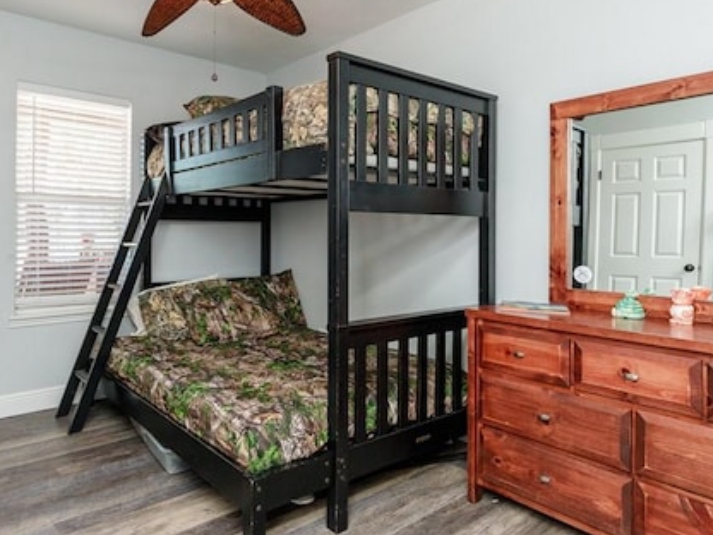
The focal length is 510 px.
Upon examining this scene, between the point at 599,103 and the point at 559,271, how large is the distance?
76cm

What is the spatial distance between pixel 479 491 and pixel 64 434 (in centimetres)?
221

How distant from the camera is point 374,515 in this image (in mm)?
2160

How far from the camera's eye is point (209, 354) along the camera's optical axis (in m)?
2.90

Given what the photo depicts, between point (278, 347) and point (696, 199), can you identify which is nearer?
point (696, 199)

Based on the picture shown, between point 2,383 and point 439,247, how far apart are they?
2780 mm

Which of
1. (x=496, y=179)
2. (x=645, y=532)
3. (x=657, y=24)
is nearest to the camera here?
(x=645, y=532)

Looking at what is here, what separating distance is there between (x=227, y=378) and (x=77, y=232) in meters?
1.65

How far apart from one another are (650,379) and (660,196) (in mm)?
806

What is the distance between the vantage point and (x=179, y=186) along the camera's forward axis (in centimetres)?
282

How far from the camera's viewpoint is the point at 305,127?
2105 mm

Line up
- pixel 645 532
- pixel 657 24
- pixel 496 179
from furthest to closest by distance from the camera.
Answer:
1. pixel 496 179
2. pixel 657 24
3. pixel 645 532

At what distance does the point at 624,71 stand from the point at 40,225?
3299 mm

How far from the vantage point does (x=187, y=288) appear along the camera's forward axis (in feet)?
11.1

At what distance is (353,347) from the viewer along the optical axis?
2068 millimetres

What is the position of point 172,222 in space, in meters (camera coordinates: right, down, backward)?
(-1.36, -0.33, -3.60)

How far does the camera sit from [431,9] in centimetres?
299

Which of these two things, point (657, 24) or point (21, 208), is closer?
point (657, 24)

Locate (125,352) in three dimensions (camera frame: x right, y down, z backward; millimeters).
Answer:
(-1345, 494, -2866)

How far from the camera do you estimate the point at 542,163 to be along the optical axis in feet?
8.54

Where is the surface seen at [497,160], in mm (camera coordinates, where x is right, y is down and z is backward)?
(722, -566, -2771)

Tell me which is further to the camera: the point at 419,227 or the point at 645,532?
the point at 419,227

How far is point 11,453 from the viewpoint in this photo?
2.50m
